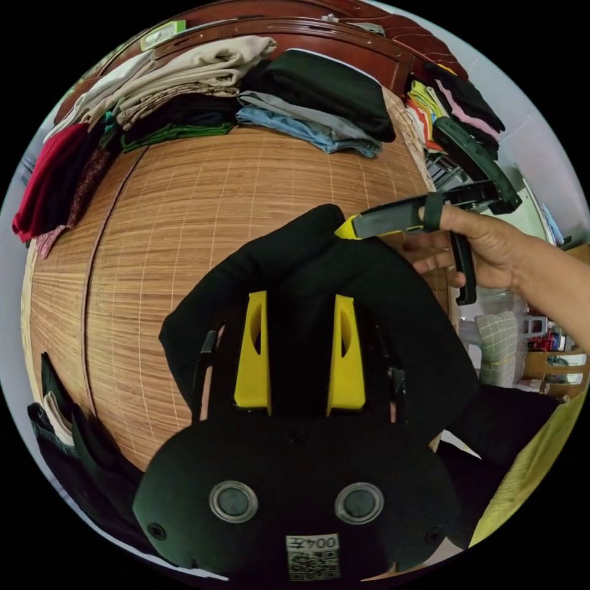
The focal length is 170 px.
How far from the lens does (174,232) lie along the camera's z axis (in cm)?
21.9

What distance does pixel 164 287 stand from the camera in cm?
21.0

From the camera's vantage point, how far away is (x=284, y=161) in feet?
0.84

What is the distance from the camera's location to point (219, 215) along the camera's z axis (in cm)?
23.2

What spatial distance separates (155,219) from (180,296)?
0.493 ft

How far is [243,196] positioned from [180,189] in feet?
0.41

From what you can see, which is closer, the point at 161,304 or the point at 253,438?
the point at 253,438

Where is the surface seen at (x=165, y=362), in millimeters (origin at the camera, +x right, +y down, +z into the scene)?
(-191, 89, 201)

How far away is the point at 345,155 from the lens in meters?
0.28

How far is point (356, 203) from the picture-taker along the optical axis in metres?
0.26

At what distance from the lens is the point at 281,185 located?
0.820 ft

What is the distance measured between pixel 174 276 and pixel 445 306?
466 millimetres

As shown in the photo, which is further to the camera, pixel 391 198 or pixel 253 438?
pixel 391 198

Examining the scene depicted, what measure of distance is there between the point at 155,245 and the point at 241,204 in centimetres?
15.4

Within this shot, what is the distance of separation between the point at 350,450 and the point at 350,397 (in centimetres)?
2.4

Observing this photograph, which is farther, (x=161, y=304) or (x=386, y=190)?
(x=386, y=190)

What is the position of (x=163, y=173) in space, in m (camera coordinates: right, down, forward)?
(-0.265, -0.253, 0.225)

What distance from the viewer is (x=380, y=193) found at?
0.27m

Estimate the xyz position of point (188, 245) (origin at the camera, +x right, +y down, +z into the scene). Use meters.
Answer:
(-0.159, -0.081, 0.221)

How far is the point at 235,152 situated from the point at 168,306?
0.30m

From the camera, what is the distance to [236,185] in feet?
0.79

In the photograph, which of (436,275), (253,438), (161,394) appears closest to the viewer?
(253,438)

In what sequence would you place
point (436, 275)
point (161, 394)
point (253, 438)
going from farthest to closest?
point (436, 275) → point (161, 394) → point (253, 438)
